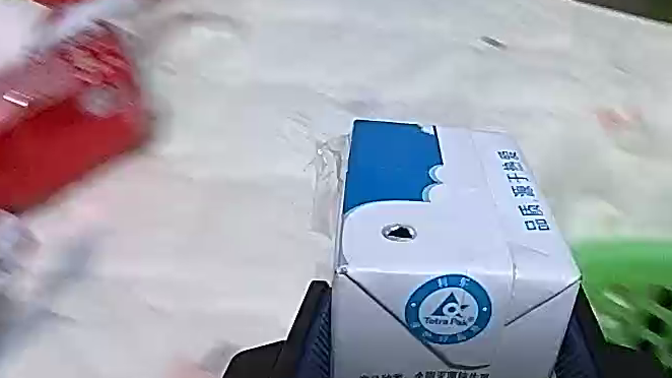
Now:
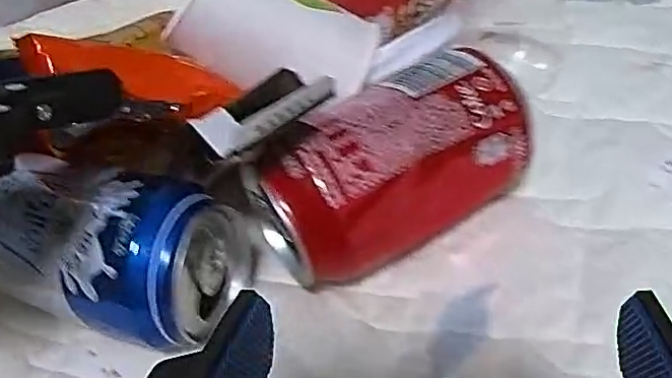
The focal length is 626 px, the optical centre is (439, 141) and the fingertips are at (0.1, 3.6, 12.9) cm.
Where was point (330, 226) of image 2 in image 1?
out of view
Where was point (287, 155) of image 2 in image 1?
out of view
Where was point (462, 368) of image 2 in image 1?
[62, 299]
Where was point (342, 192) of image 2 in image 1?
out of view
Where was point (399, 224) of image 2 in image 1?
[26, 173]
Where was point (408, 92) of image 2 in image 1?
[38, 58]
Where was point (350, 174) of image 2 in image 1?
out of view
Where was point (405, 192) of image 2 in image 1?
[26, 144]
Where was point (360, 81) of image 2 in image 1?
[15, 53]
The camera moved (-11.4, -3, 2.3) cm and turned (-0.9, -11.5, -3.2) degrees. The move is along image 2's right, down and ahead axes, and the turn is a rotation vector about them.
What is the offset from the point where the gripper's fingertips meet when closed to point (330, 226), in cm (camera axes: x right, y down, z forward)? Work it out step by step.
In image 1: out of view, so can't triangulate
Depth ≈ 21.4 cm
Right of the camera = (x − centre x) × depth ÷ focal length = (330 − 439) × 21.4 ÷ 626 = -3.7 cm
Down from the camera = (y − centre y) × depth ÷ focal length = (226 − 141) × 21.4 ÷ 626 = 2.9 cm
Offset = (right, down, depth) − fingertips = (-3.7, 2.9, 21.4) − (0.1, 3.6, 12.9) = (-3.8, -0.7, 8.5) cm
If I closed now, would that point be between the fingertips? no
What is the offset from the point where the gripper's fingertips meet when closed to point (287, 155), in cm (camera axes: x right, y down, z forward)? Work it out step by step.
In image 1: out of view, so can't triangulate
Depth ≈ 21.7 cm
Right of the camera = (x − centre x) × depth ÷ focal length = (287 − 439) × 21.7 ÷ 626 = -5.3 cm
Down from the camera = (y − centre y) × depth ÷ focal length = (155 − 141) × 21.7 ÷ 626 = 0.5 cm
Offset = (right, down, depth) − fingertips = (-5.3, 0.5, 21.7) − (0.1, 3.6, 12.9) = (-5.4, -3.1, 8.8) cm
If I closed now, would that point be between the fingertips? no
